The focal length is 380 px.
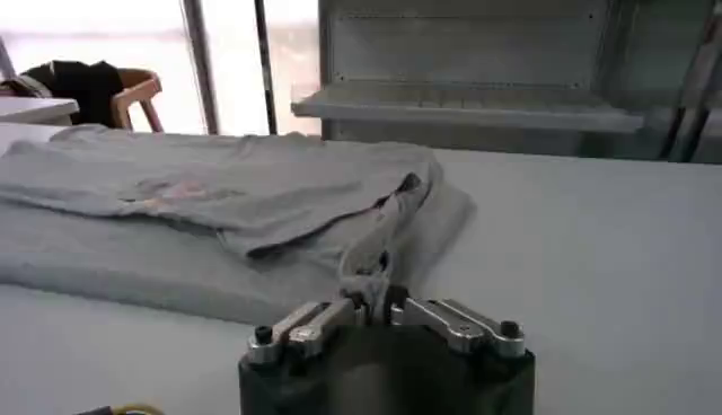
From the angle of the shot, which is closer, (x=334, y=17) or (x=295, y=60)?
(x=334, y=17)

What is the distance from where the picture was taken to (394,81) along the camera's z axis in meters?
1.29

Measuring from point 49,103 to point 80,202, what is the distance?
66.0 cm

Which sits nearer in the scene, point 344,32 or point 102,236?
point 102,236

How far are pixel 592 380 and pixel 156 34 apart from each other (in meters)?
2.11

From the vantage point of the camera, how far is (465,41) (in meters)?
1.22

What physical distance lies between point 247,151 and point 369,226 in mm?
257

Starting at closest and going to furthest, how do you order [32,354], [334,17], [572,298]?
[32,354] < [572,298] < [334,17]

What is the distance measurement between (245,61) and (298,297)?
168.8 cm

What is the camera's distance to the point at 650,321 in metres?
0.21

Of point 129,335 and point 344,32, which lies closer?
point 129,335

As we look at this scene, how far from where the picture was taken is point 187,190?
37.0cm

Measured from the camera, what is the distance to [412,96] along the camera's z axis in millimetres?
1107

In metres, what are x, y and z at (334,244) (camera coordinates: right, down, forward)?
(-0.023, 0.022, 0.280)

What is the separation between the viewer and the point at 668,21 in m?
1.02

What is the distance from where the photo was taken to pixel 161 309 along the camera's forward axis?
22.6 centimetres

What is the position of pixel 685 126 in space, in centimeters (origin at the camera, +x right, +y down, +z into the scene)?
(68.6, -18.8, 79.2)

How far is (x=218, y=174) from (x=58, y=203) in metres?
0.14

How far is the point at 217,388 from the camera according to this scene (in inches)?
6.69

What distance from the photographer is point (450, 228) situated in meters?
0.30

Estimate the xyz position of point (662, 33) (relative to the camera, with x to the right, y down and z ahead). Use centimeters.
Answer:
(82.7, -50.4, 102.9)

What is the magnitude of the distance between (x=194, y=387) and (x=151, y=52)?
80.92 inches

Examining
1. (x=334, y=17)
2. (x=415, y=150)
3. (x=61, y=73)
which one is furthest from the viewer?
(x=61, y=73)
